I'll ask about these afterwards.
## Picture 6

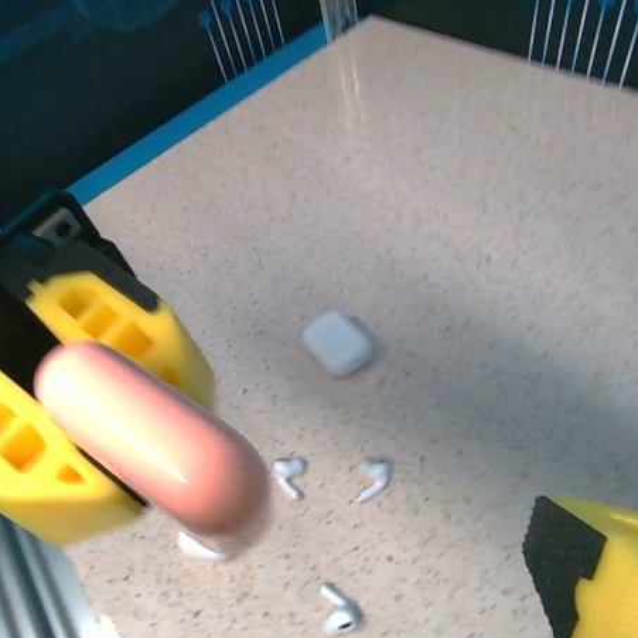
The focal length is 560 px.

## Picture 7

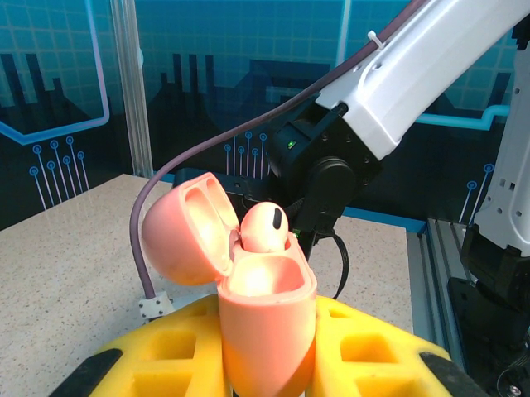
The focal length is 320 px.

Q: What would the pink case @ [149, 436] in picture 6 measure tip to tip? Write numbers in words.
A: Two inches.
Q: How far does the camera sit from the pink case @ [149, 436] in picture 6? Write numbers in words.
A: Four inches.
